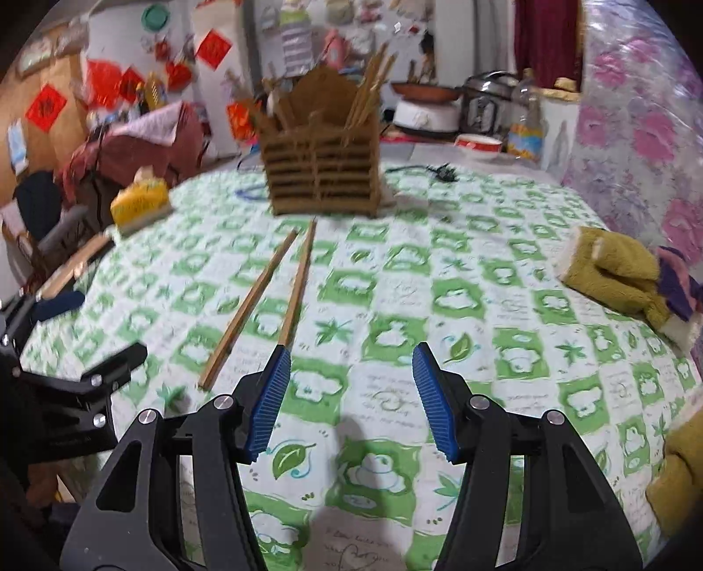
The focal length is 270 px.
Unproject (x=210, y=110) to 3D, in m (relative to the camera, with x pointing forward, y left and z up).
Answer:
(2.012, 1.406, 1.696)

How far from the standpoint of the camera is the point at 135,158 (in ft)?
3.62

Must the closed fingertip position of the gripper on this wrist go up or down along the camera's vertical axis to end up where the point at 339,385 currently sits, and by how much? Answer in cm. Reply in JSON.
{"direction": "down", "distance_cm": 2.7}

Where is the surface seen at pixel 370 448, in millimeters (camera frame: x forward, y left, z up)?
(122, -9, -88)

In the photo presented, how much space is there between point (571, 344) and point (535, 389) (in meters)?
0.06

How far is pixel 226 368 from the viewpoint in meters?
0.17

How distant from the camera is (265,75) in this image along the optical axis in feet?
6.42

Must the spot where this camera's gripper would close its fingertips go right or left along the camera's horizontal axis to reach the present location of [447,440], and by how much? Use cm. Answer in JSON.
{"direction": "right", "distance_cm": 2.6}

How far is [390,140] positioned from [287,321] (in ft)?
2.65

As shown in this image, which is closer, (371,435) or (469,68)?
(371,435)

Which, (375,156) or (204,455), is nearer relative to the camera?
(204,455)

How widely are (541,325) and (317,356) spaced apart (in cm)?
17.4

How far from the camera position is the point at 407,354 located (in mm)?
170

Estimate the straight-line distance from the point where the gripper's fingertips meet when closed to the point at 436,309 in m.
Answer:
0.10

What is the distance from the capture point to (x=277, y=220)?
1.120 ft

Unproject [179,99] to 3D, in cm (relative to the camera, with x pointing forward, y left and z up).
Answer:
(204.2, 192.7, 202.3)

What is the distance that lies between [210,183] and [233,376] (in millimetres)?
542

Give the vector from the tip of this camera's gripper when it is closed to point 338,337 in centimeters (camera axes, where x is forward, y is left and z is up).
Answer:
(5.6, 1.0, -0.3)

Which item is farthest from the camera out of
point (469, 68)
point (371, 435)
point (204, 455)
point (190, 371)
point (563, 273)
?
point (469, 68)

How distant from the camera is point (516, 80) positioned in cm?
59.2

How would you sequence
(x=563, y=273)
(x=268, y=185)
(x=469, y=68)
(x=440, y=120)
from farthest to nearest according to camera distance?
(x=469, y=68) > (x=440, y=120) > (x=268, y=185) > (x=563, y=273)

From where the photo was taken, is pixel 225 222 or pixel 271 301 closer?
pixel 271 301

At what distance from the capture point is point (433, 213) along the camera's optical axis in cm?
32.8

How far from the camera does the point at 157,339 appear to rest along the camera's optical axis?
0.18 m

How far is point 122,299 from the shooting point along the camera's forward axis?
0.22 m

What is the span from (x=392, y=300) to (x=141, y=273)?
0.979ft

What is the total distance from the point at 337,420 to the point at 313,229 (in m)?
0.23
